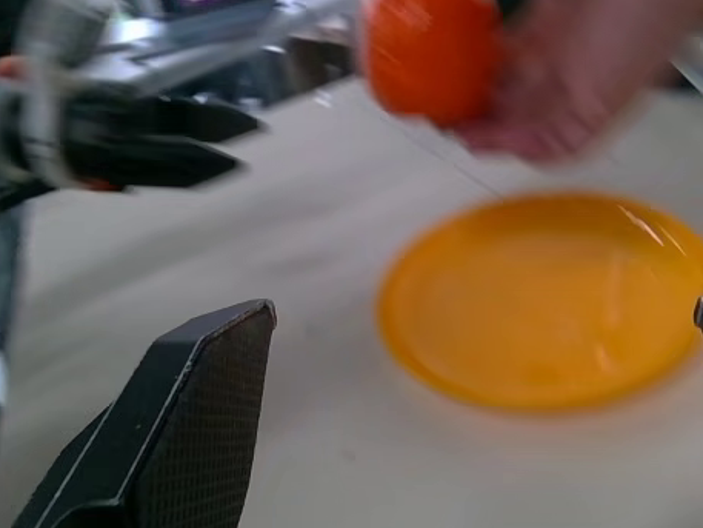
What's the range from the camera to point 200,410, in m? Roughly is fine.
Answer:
Around 0.07 meters.
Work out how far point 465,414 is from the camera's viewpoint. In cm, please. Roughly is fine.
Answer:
Estimated at 30 centimeters.
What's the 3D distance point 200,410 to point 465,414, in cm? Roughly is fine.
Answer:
Looks like 25 centimeters.
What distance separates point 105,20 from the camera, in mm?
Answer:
It's about 382 millimeters away.
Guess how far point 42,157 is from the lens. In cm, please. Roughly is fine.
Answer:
That's 37 centimeters.
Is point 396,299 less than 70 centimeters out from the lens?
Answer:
yes
